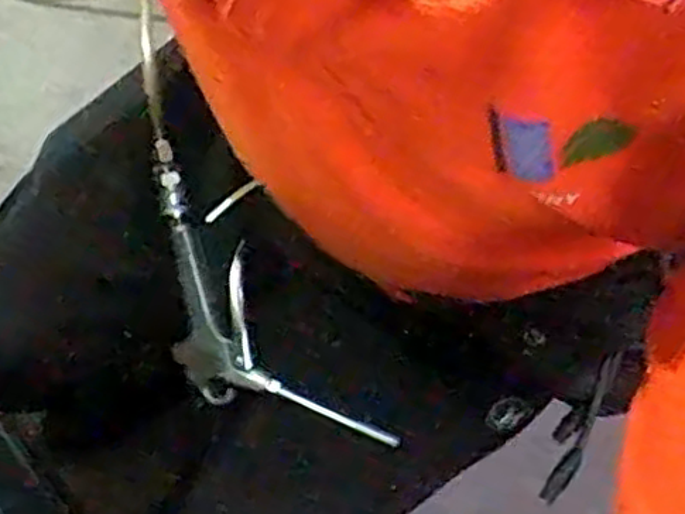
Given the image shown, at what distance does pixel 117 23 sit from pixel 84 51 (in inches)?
2.45

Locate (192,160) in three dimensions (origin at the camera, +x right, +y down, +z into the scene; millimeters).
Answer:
(-100, -65, 580)

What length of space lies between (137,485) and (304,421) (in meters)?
0.121

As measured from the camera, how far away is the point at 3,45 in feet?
3.802

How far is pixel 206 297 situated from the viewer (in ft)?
1.928

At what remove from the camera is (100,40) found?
3.993ft

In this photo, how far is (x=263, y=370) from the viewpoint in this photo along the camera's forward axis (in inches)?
22.94

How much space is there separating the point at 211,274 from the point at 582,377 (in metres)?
0.248

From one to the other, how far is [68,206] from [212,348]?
14.0 centimetres

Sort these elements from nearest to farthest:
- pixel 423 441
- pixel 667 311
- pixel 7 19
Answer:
pixel 667 311, pixel 423 441, pixel 7 19

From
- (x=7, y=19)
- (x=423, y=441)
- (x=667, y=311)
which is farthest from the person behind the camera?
(x=7, y=19)

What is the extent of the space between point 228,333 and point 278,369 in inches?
1.66

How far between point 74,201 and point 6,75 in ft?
2.154

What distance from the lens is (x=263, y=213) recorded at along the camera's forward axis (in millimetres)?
573

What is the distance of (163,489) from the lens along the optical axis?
588 millimetres

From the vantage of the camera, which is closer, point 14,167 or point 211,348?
point 211,348

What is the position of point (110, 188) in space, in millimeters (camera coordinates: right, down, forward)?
(-162, -48, 606)

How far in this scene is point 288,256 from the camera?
0.576 m

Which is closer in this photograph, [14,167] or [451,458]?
[451,458]

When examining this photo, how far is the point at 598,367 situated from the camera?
1.652 feet

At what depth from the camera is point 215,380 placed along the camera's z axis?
0.598 metres

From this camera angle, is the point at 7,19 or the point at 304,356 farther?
the point at 7,19

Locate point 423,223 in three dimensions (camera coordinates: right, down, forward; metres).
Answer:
(0.035, -0.014, 0.373)
